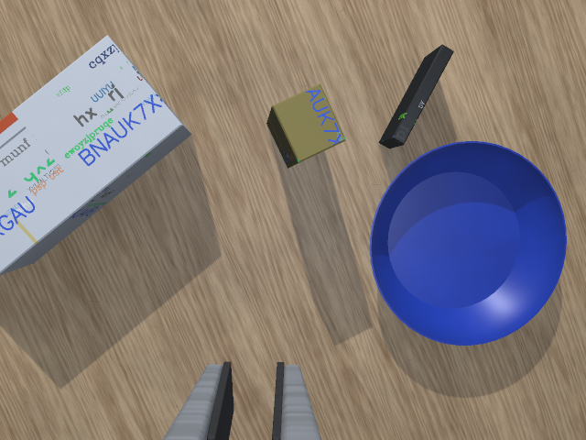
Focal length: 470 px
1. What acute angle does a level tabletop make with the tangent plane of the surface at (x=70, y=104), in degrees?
0
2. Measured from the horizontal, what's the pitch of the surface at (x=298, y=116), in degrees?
0
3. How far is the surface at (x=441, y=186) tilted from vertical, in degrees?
90
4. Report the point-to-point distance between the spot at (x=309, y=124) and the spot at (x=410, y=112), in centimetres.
7.9
